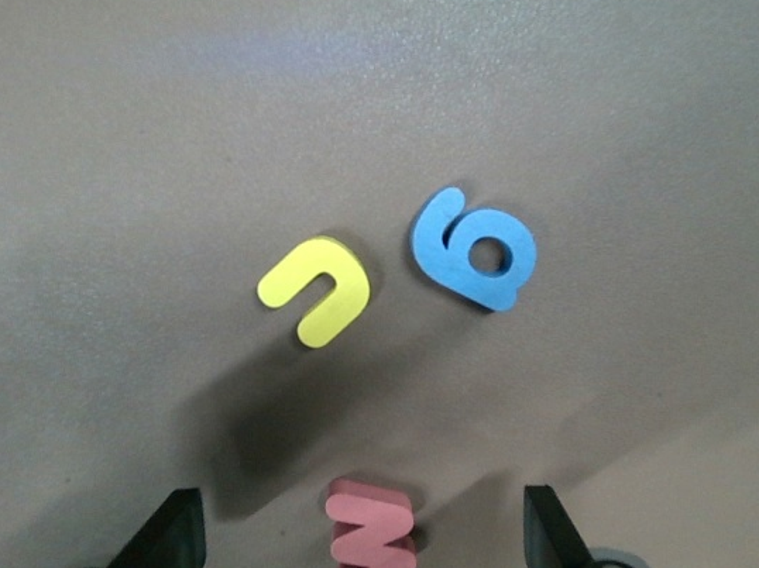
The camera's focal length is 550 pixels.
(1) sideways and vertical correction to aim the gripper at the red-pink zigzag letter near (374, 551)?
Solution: 0.1 inches right and 0.5 inches down
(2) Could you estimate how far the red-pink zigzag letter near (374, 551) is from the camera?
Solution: 6.2 inches
